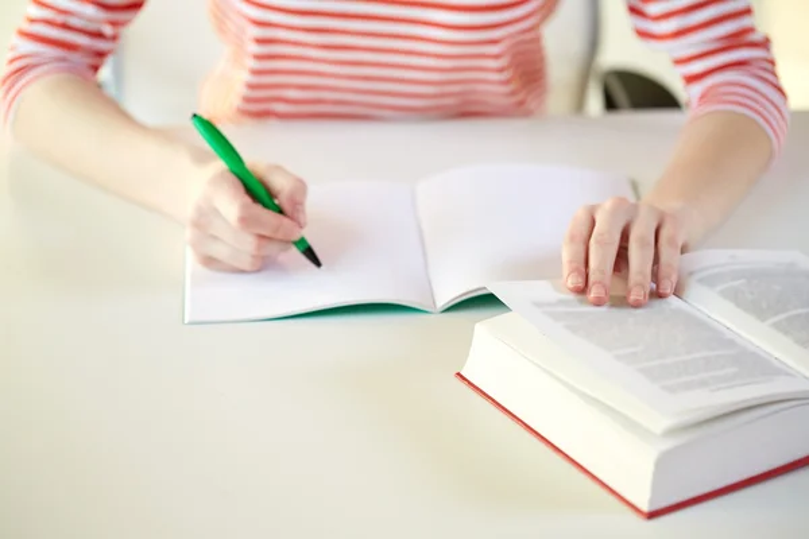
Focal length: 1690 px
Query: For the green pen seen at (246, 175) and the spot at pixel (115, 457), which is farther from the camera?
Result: That's the green pen seen at (246, 175).
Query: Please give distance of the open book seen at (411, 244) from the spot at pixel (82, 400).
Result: Estimated: 296 millimetres.
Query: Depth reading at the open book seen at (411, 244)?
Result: Close to 1279 millimetres.
